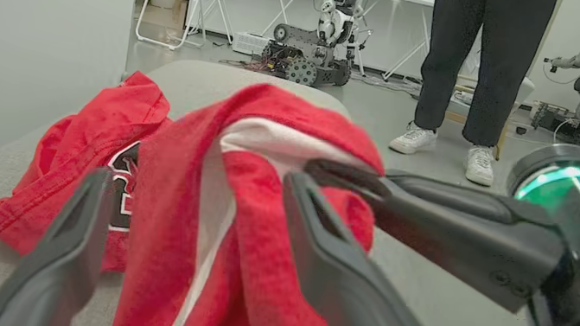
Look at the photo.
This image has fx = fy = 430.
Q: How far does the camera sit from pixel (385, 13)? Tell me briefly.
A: Approximately 360 centimetres.
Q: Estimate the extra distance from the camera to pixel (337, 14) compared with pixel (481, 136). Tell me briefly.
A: Around 98 centimetres, I think.
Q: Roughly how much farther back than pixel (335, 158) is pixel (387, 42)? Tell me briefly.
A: Pixel (387, 42) sits 353 centimetres further back.
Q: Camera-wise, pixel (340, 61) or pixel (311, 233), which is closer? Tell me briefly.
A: Pixel (311, 233) is nearer the lens.
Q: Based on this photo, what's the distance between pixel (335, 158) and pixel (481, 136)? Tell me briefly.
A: About 192 centimetres apart.
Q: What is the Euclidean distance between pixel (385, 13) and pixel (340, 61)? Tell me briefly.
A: Around 76 centimetres, point to point.
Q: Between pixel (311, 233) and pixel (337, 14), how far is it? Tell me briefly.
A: It's about 299 centimetres.
